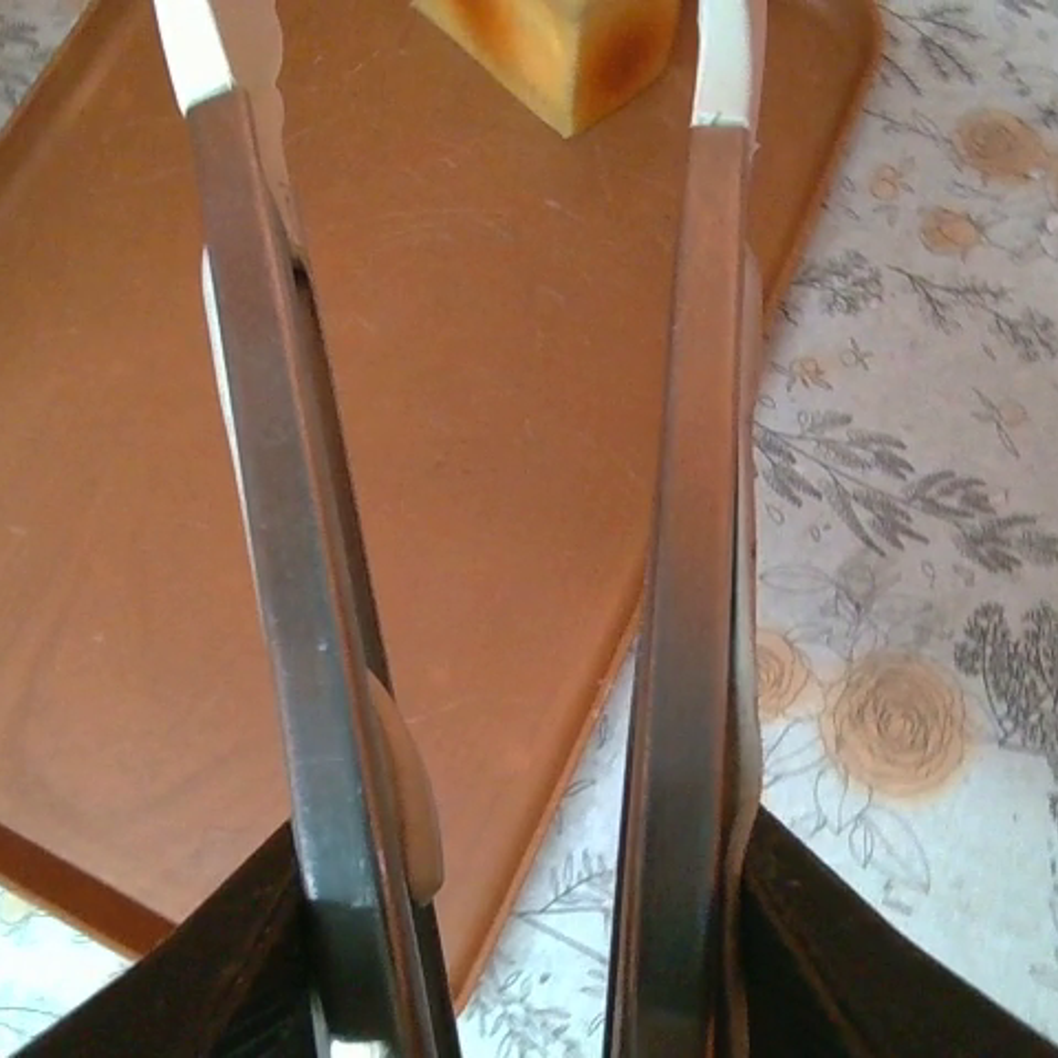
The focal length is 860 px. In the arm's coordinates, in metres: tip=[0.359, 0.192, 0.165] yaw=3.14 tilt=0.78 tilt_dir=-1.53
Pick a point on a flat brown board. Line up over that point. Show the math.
Flat brown board: at (62, 505)
Spot straight below the gripper: (547, 814)
Offset right in the picture ≈ -0.150 m
Offset up in the picture ≈ 0.095 m
Picture right, in the arm's axes = (cos(yaw), sin(yaw)) = (cos(3.14), sin(3.14)) = (-1.000, 0.002)
Picture up, in the arm's axes = (-sin(yaw), cos(yaw)) = (-0.002, -1.000)
Move = offset right · picture right + offset up · picture up = -0.150 · (-1.000, 0.002) + 0.095 · (-0.002, -1.000) = (0.150, -0.095) m
Goal = tip + move = (0.359, 0.192) + (0.150, -0.095) = (0.509, 0.097) m
Distance to move = √(0.150² + (-0.095)²) = 0.178 m
Lined up before the move (within 0.02 m)? 0.178 ≥ 0.02, so no
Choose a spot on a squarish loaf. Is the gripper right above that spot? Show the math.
Squarish loaf: at (556, 54)
Spot straight below the gripper: (547, 814)
Offset right in the picture ≈ 0.011 m
Offset up in the picture ≈ 0.222 m
Picture right, in the arm's axes = (cos(yaw), sin(yaw)) = (cos(3.14), sin(3.14)) = (-1.000, 0.002)
Picture up, in the arm's axes = (-sin(yaw), cos(yaw)) = (-0.002, -1.000)
Move = offset right · picture right + offset up · picture up = 0.011 · (-1.000, 0.002) + 0.222 · (-0.002, -1.000) = (-0.011, -0.222) m
Goal = tip + move = (0.359, 0.192) + (-0.011, -0.222) = (0.348, -0.030) m
Distance to move = √((-0.011)² + (-0.222)²) = 0.222 m
Lined up (within 0.02 m)? 0.222 ≥ 0.02, so no
